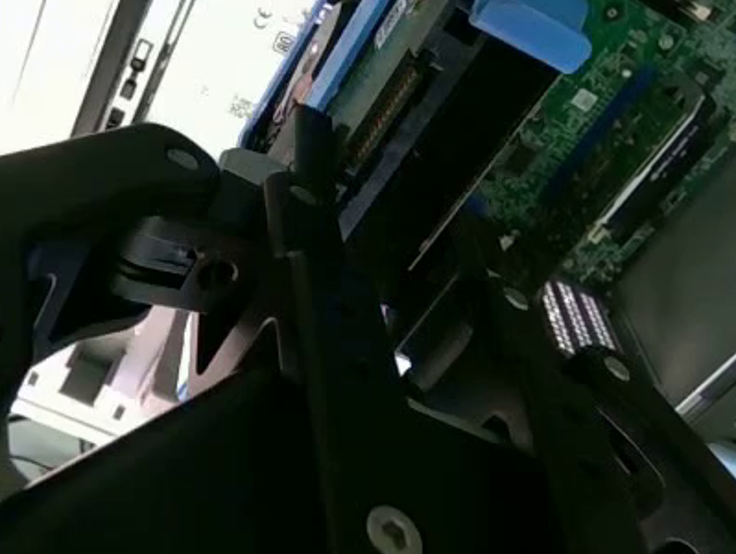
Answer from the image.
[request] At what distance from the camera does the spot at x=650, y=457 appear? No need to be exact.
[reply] The depth is 11 cm.
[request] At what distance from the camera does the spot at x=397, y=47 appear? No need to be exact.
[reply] The depth is 13 cm.
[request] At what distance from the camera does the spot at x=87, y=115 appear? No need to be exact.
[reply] The depth is 30 cm.
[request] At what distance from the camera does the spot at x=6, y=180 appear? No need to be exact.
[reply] The depth is 8 cm.
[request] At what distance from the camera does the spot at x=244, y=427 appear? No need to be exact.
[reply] The depth is 8 cm.
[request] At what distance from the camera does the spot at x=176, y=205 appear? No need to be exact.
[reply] The depth is 10 cm.
